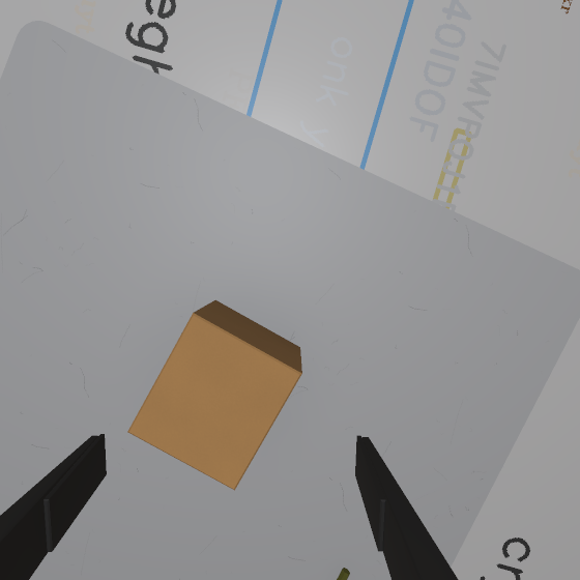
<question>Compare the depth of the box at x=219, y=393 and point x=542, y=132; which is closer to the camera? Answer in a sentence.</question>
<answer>The closer one is the box at x=219, y=393.</answer>
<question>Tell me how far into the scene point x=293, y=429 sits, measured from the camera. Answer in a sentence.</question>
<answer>It's roughly 25.1 cm from the lens.</answer>
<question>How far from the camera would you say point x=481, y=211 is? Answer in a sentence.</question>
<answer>Its depth is about 24.0 cm.</answer>
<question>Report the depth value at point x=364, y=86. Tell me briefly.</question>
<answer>About 23.5 cm from the camera.</answer>
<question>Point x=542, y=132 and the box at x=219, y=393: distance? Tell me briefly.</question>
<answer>About 22.1 cm.</answer>
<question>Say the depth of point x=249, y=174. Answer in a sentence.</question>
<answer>I'd estimate 23.9 cm.</answer>
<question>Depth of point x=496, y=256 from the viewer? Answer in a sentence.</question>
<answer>I'd say 24.1 cm.</answer>
